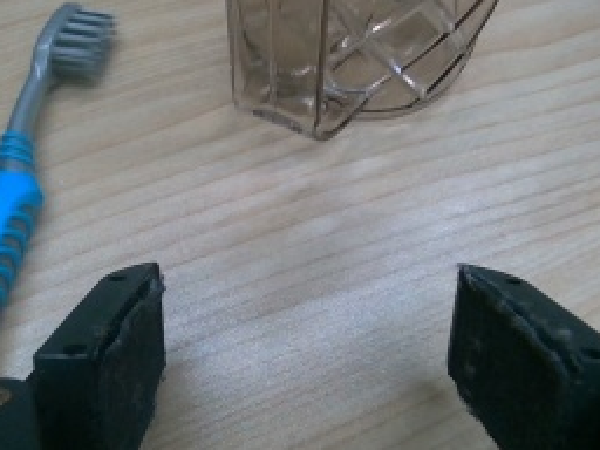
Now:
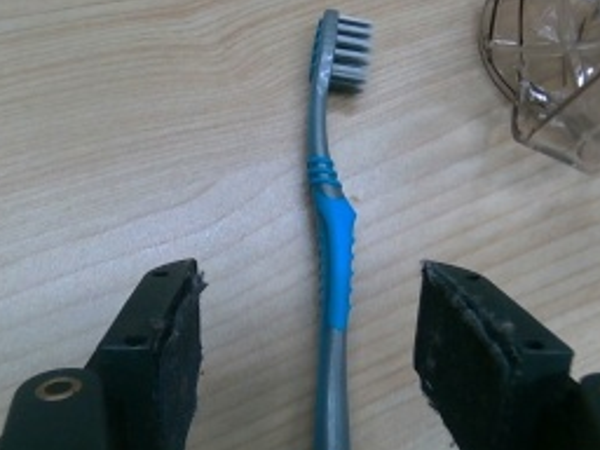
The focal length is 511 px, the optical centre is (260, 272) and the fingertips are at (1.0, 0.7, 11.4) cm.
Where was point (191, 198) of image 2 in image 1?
out of view
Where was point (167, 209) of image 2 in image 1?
out of view
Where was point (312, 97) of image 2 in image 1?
[29, 79]
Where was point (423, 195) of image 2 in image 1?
[146, 178]
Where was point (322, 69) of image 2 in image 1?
[43, 52]
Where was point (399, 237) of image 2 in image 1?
[105, 222]
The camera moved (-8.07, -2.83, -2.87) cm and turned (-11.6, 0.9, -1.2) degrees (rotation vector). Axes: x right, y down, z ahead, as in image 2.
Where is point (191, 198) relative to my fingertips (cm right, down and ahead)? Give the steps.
Same point in image 1: out of view, so can't triangulate
Depth by eye ≈ 15.0 cm
Right of the camera = (x - centre x) * depth / focal length = (191 - 260) * 15.0 / 511 = -2.0 cm
Down from the camera = (y - centre y) * depth / focal length = (198 - 272) * 15.0 / 511 = -2.2 cm
Offset = (right, down, depth) - fingertips = (-2.0, -2.2, 15.0) - (1.0, 0.7, 11.4) = (-3.0, -2.9, 3.6) cm
Between the fingers? no
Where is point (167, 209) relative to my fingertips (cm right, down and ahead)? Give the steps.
Same point in image 1: out of view, so can't triangulate
Depth by eye ≈ 14.8 cm
Right of the camera = (x - centre x) * depth / focal length = (167 - 260) * 14.8 / 511 = -2.7 cm
Down from the camera = (y - centre y) * depth / focal length = (209 - 272) * 14.8 / 511 = -1.8 cm
Offset = (right, down, depth) - fingertips = (-2.7, -1.8, 14.8) - (1.0, 0.7, 11.4) = (-3.7, -2.5, 3.4) cm
Between the fingers? no
